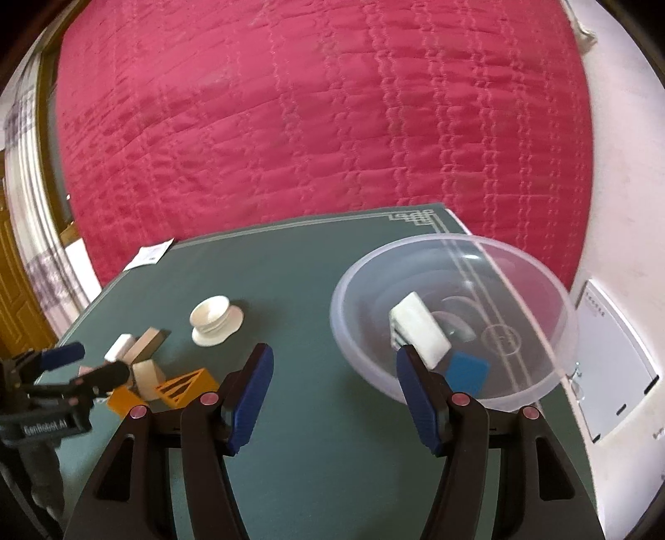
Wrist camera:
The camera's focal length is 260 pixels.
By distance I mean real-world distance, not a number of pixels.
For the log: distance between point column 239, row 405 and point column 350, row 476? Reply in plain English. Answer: I get 10 cm.
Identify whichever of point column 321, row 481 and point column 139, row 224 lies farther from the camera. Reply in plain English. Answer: Looks like point column 139, row 224.
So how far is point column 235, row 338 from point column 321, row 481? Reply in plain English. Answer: The distance is about 17 cm.
